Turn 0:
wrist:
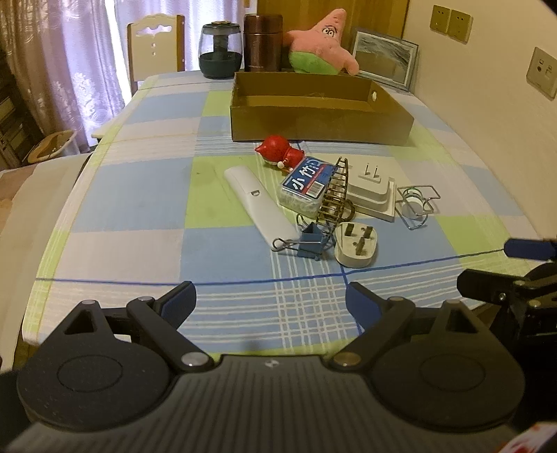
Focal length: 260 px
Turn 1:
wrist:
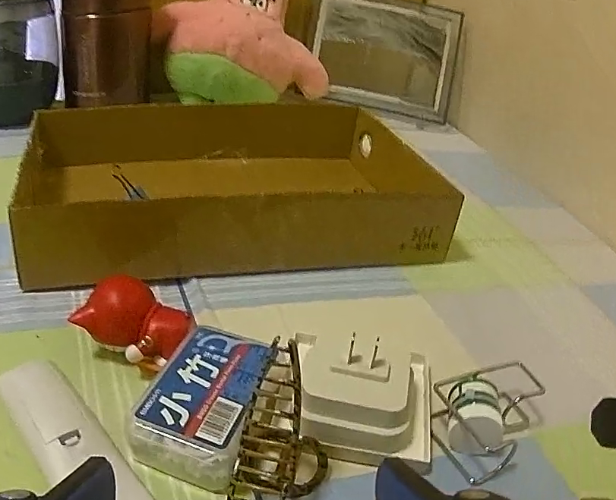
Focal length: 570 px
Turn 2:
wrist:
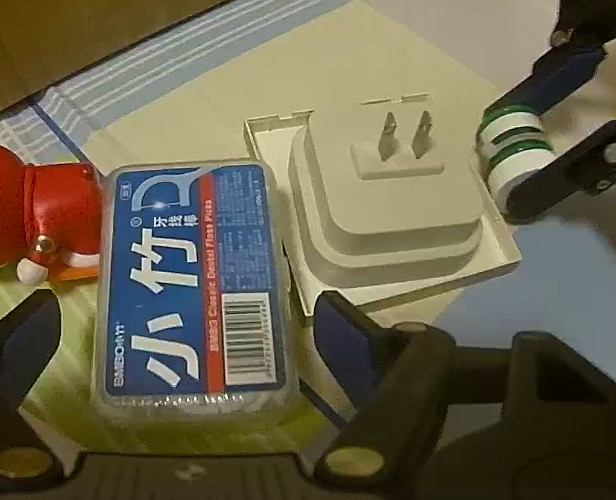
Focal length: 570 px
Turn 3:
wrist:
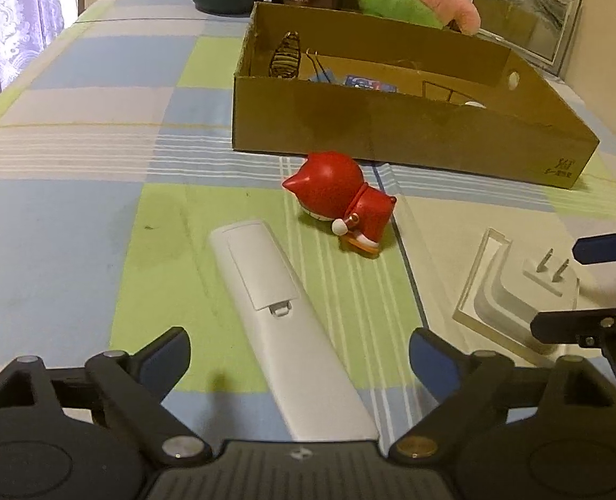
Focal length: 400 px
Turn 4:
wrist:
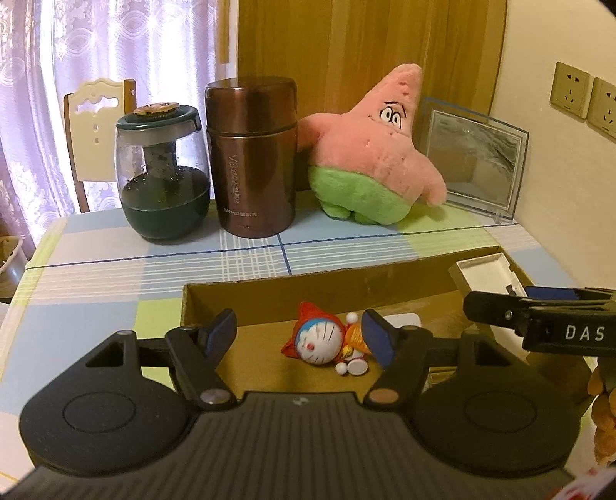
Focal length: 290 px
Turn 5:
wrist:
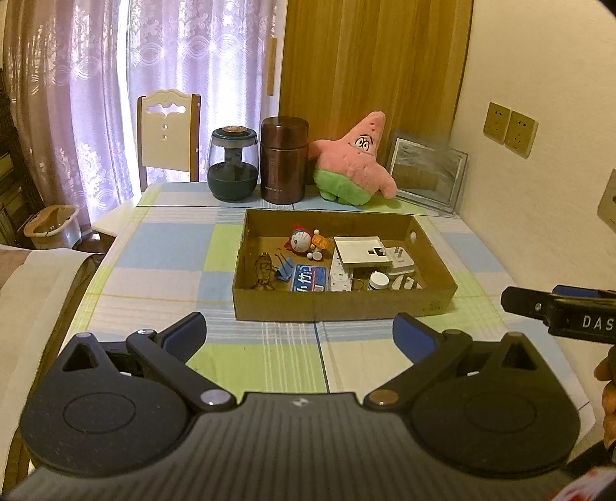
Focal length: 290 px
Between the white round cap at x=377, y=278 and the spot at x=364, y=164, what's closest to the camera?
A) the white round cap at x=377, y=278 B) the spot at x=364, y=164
A) the white round cap at x=377, y=278
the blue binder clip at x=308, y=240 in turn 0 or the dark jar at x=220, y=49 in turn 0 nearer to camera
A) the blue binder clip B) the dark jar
A) the blue binder clip
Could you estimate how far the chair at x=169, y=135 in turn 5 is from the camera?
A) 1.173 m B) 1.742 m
A) 1.173 m
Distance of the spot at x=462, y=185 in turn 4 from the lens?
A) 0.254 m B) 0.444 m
B) 0.444 m
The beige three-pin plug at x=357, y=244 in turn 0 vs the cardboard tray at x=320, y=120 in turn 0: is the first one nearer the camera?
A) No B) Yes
B) Yes
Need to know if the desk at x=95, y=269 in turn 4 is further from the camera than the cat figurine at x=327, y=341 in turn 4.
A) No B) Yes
B) Yes
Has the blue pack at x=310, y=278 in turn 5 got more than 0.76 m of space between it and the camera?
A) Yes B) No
B) No
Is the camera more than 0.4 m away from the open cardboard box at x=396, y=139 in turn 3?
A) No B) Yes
A) No
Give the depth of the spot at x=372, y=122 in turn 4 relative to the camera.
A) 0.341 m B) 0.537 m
A) 0.341 m
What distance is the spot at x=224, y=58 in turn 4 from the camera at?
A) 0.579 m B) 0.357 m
A) 0.579 m
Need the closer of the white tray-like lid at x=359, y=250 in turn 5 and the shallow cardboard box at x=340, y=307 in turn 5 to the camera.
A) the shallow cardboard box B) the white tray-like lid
A) the shallow cardboard box
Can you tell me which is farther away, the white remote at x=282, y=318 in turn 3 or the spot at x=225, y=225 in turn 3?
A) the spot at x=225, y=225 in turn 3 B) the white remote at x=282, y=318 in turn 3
A) the spot at x=225, y=225 in turn 3
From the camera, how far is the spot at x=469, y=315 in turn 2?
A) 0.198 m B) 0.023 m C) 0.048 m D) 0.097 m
A) 0.198 m
